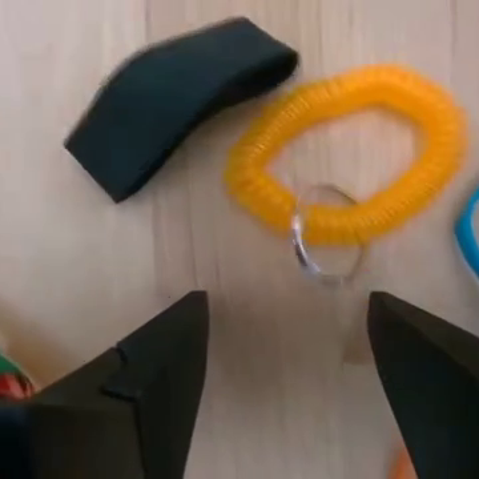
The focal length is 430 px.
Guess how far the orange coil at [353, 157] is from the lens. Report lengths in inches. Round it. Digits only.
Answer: 5
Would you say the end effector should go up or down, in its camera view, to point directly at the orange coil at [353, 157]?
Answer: up
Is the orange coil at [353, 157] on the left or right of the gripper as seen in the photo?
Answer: right
